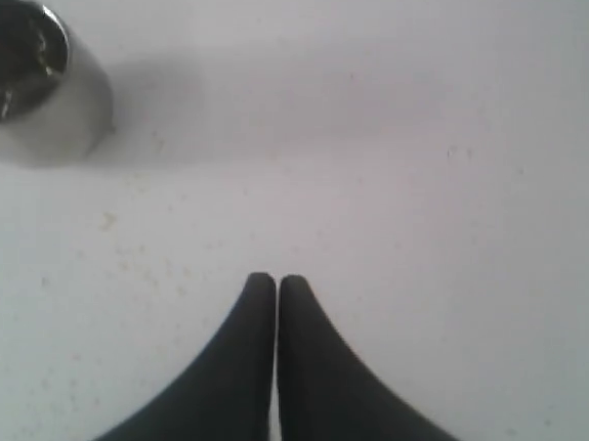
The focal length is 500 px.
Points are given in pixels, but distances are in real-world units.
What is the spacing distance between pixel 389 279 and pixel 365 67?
0.138 metres

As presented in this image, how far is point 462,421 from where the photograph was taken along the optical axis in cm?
27.6

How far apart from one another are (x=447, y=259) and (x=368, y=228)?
1.90 inches

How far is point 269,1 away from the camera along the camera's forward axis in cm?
33.3

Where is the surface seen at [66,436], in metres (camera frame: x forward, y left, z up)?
(0.259, 0.115, -0.108)

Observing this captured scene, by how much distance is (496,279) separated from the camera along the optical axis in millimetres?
296

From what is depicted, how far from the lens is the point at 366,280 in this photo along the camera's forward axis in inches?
11.45

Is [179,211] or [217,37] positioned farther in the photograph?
[217,37]

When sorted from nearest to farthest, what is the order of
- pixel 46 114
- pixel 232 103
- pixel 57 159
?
1. pixel 46 114
2. pixel 57 159
3. pixel 232 103

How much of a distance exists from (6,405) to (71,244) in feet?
0.283

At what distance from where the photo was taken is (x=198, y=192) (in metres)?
0.296

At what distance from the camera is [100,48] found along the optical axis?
0.314m

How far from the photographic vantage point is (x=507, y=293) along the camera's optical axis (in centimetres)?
29.5

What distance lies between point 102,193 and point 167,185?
0.037 metres

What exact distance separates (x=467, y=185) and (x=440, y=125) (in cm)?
4.2

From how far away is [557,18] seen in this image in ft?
1.138

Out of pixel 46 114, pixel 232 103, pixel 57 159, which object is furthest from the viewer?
pixel 232 103

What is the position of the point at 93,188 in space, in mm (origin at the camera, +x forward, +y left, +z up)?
(291, 117, 19)

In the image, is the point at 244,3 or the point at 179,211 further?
the point at 244,3

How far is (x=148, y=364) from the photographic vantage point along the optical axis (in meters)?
0.271

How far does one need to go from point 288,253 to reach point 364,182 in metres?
0.064

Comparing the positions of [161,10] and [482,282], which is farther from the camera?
[161,10]

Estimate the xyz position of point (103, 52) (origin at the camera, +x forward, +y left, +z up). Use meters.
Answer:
(0.313, 0.121, 0.106)
